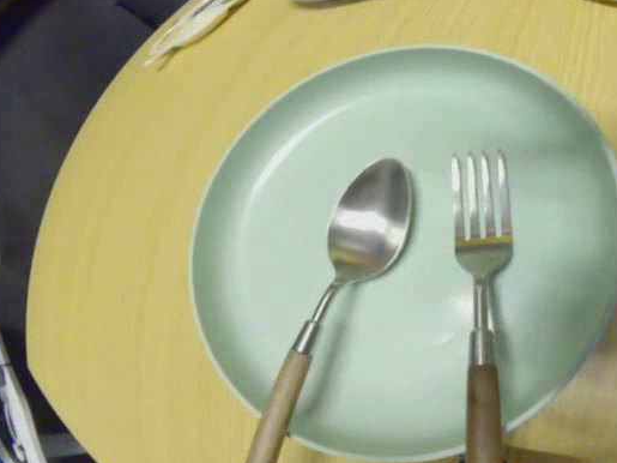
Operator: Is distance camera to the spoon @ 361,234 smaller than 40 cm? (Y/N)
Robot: Y
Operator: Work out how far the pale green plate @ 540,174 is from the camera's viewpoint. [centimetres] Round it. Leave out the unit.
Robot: 14
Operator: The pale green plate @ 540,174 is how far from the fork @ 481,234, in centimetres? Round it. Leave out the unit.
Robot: 4
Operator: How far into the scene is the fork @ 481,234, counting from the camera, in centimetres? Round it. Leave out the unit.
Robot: 14
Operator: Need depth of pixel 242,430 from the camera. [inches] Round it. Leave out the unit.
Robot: 7
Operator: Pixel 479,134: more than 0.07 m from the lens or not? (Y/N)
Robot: Y
